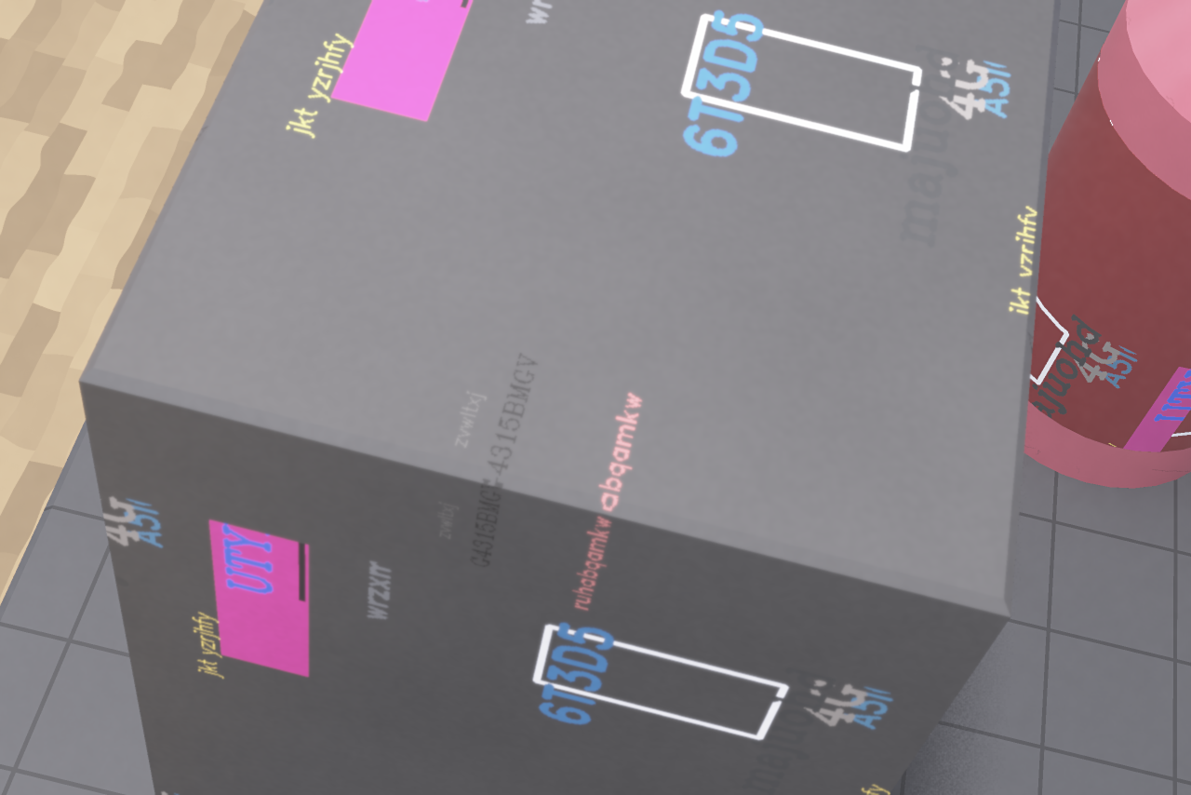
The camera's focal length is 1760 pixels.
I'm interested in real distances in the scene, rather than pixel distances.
The estimated distance from pixel x=72, y=588 to pixel x=508, y=197 is 241 mm.
Of pixel x=374, y=779 and pixel x=1124, y=101, the one in front from the camera's view is pixel x=374, y=779.
Between pixel x=558, y=341 and pixel x=374, y=779, the distance is 57 mm.
In this image, the depth of pixel x=743, y=637 is roughly 128 mm.
Along the camera's viewing axis, pixel x=558, y=341 is 126 mm out.
In this image, pixel x=72, y=588 is behind pixel x=508, y=197 by roughly 214 mm.
Pixel x=698, y=694 is at a depth of 136 mm.
